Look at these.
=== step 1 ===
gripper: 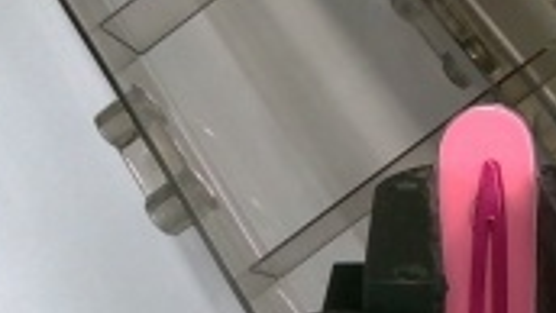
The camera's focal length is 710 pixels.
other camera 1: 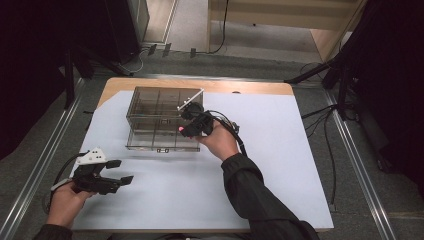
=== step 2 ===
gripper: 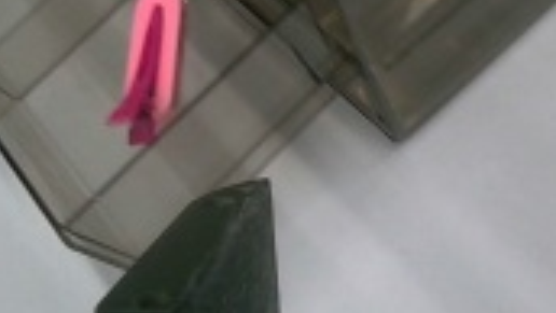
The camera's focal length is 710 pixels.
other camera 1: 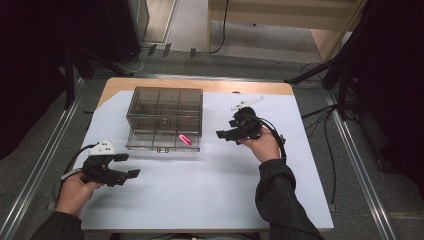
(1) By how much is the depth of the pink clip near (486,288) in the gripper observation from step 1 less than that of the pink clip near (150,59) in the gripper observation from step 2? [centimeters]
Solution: 10.9 centimeters
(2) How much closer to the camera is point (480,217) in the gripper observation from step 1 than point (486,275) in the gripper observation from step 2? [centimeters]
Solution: 8.7 centimeters
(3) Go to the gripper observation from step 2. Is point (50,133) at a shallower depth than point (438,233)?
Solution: no
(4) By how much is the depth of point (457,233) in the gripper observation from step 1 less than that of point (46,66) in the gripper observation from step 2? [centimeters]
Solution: 18.3 centimeters
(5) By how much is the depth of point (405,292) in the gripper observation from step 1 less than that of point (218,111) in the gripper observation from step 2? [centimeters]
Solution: 9.2 centimeters
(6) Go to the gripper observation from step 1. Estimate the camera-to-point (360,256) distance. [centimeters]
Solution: 19.2 centimeters
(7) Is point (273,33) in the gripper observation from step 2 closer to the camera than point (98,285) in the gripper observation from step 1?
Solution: yes
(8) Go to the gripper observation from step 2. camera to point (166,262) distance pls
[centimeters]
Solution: 8.1 centimeters
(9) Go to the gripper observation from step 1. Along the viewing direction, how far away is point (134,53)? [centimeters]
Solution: 19.2 centimeters
